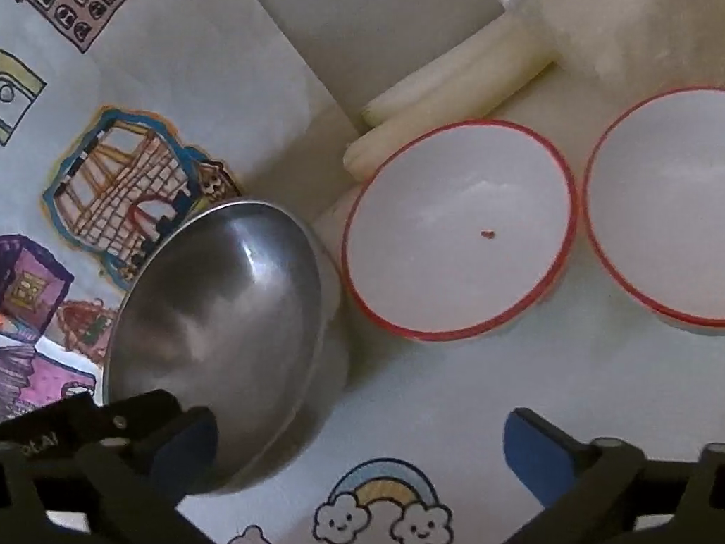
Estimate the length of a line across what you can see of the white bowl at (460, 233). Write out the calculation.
Physical size ≈ 8.8 cm
Opposite edges: (359, 304), (562, 158)
Size in the image = √((562 − 359)² + (304 − 158)²) = 250 px
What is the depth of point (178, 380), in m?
0.216
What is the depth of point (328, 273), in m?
0.183
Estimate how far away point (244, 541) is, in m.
0.208
